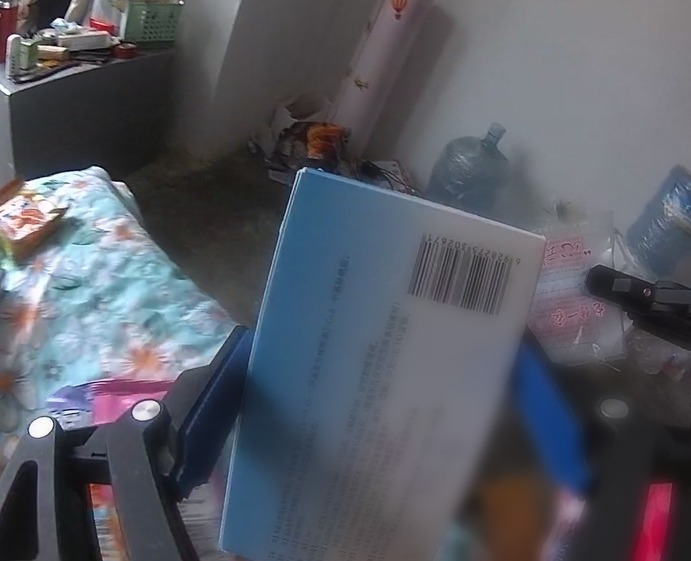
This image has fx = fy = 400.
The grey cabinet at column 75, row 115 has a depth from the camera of 31.7 inches.
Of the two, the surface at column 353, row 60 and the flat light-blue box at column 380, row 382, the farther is the surface at column 353, row 60.
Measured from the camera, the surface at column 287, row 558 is 4.2 inches away.
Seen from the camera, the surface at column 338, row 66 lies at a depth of 59.6 inches.
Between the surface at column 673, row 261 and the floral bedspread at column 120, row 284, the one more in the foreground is the floral bedspread at column 120, row 284.
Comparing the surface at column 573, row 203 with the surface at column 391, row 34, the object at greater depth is the surface at column 573, row 203.
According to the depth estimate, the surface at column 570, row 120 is 48.3 inches from the camera.
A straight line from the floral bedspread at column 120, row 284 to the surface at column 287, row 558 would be 11.6 inches long.
